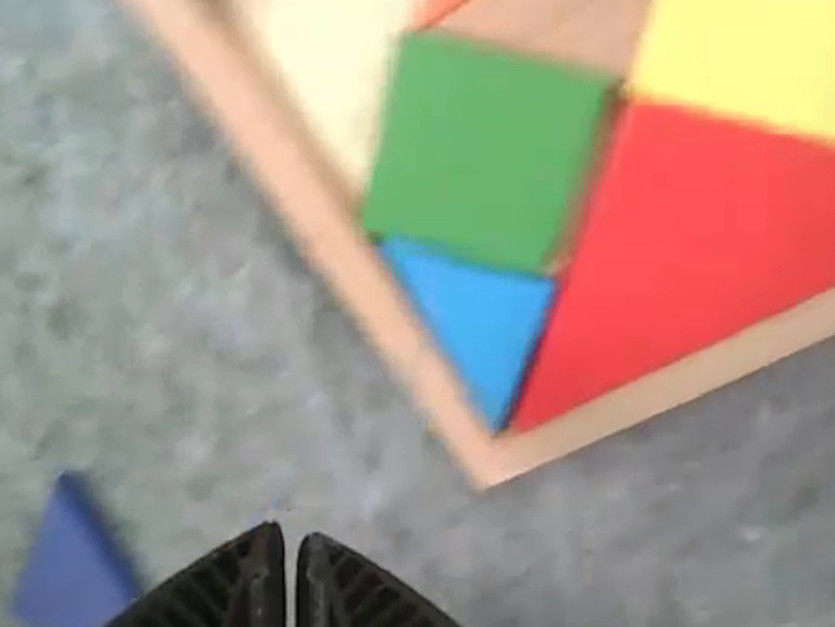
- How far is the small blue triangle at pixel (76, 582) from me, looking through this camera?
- 20.8 centimeters.
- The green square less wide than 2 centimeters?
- No.
